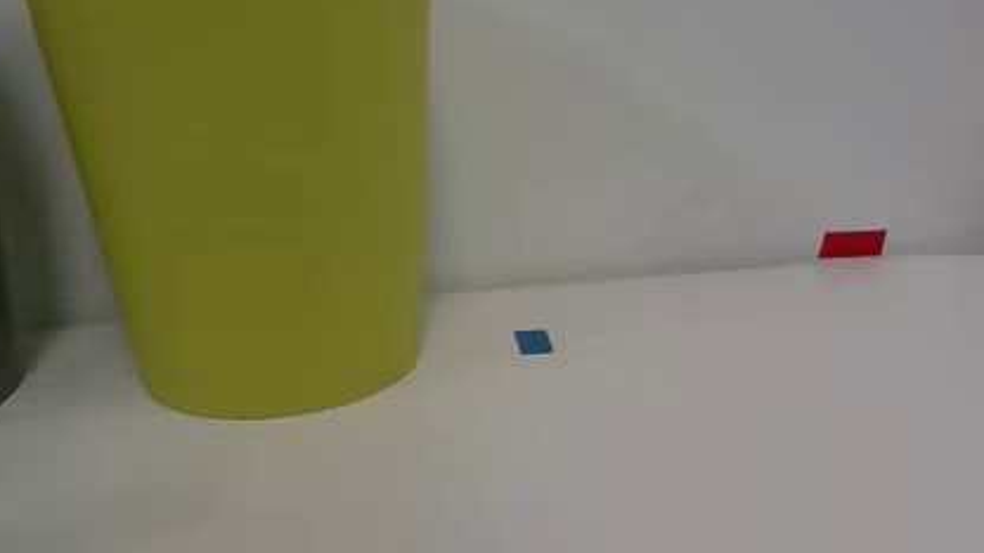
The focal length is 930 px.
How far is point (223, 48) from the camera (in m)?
0.379
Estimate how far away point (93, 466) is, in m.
0.432
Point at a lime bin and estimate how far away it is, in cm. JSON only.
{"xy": [249, 147], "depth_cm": 40.2}
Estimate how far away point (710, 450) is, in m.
0.409
